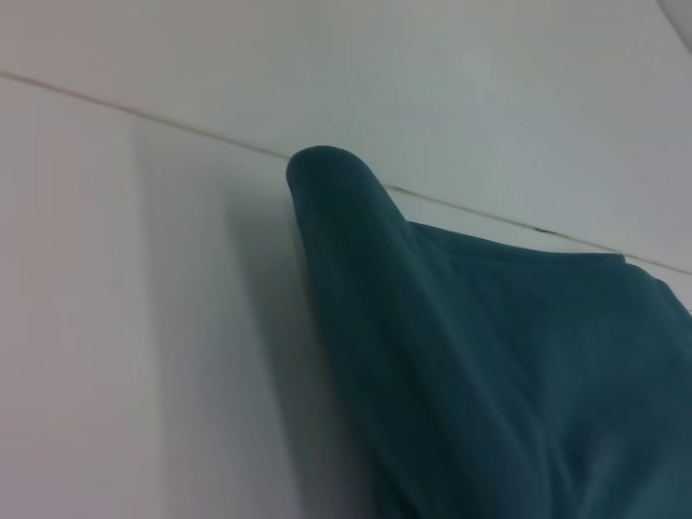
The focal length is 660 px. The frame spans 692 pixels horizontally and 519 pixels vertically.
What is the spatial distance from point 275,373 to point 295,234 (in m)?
0.068

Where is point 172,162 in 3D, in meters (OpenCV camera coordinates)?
(-0.066, -0.040, 0.263)

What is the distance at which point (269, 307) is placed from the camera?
9.86 inches

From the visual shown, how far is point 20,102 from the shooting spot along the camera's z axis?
0.784 feet

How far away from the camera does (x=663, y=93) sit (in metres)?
0.691

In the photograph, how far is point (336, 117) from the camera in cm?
34.3

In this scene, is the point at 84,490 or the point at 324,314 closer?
the point at 84,490

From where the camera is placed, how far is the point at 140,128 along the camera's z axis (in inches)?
10.39

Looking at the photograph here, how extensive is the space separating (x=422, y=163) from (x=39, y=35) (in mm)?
196

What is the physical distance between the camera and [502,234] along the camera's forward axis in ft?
1.212

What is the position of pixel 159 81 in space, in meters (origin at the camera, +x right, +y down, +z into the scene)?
(-0.077, -0.078, 0.284)

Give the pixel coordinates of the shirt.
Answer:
(487, 358)

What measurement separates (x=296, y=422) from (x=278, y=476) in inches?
0.82

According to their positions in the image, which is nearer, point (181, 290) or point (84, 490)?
point (84, 490)

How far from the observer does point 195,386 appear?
21.6 centimetres

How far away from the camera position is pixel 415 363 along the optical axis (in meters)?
0.219

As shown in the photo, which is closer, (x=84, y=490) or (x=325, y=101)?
(x=84, y=490)

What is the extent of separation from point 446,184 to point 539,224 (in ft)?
0.237
